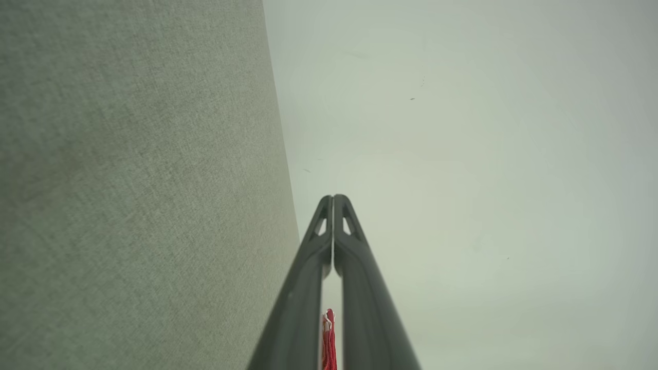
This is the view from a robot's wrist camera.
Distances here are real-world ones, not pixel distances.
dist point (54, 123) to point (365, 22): 47 centimeters
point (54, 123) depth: 10 centimeters
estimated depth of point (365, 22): 43 centimeters
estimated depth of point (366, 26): 43 centimeters
